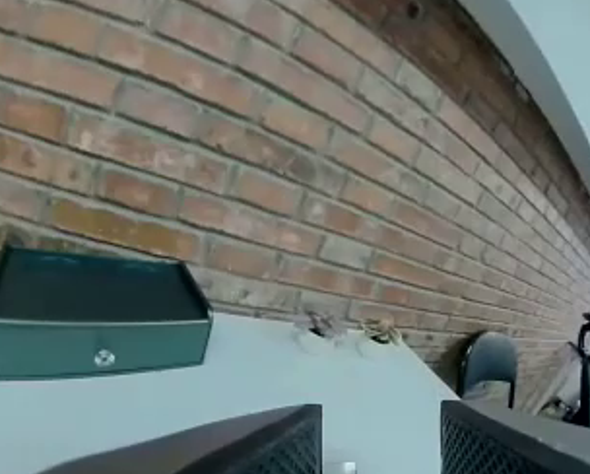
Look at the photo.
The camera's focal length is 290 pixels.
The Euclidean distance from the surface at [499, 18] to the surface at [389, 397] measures 29in.
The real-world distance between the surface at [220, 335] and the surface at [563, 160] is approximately 45in.
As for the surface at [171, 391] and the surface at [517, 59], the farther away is the surface at [517, 59].
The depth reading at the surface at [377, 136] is 21in.
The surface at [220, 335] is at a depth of 19in.
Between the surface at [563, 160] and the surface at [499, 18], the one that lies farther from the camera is the surface at [563, 160].
